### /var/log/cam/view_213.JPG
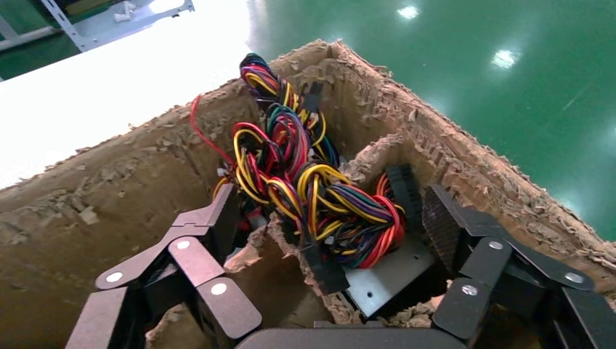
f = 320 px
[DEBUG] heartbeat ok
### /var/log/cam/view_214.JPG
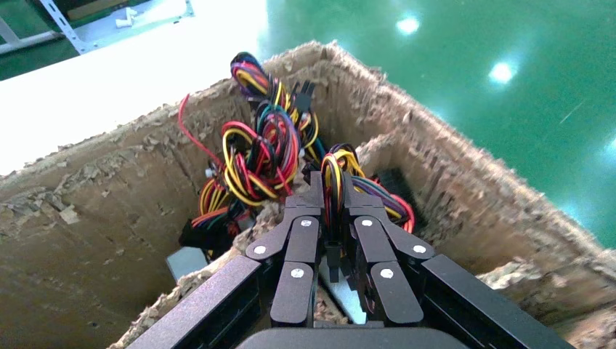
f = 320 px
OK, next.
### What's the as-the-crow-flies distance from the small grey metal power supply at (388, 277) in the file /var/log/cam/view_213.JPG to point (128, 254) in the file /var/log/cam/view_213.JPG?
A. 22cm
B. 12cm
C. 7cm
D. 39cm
A.

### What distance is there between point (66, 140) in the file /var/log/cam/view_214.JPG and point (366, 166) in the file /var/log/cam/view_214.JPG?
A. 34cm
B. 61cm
B.

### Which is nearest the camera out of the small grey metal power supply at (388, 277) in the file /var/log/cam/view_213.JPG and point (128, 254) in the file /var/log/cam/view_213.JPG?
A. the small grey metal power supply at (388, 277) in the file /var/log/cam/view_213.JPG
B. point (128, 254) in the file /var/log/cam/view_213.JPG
A.

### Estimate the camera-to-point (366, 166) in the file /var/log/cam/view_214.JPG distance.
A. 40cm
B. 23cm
B.

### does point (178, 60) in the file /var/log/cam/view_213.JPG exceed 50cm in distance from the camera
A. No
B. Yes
B.

